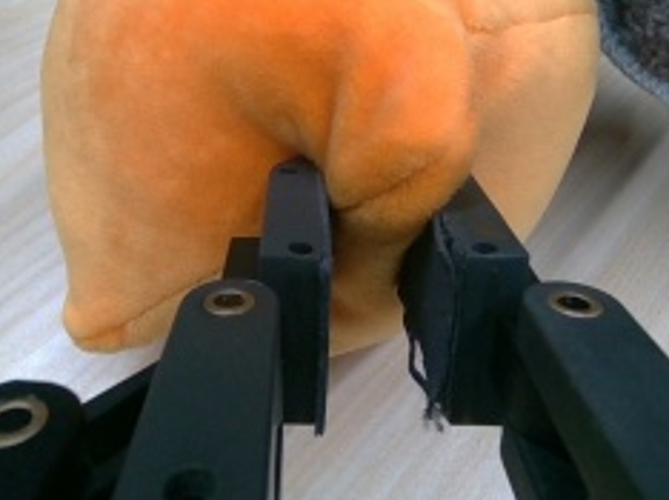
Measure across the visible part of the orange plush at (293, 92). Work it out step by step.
Real size ≈ 10.2 cm
Edges: (44, 92), (590, 92)
Size in the image = 590 - 44 = 546 px
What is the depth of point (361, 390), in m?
0.17
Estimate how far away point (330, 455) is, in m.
0.16
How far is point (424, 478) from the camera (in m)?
0.16
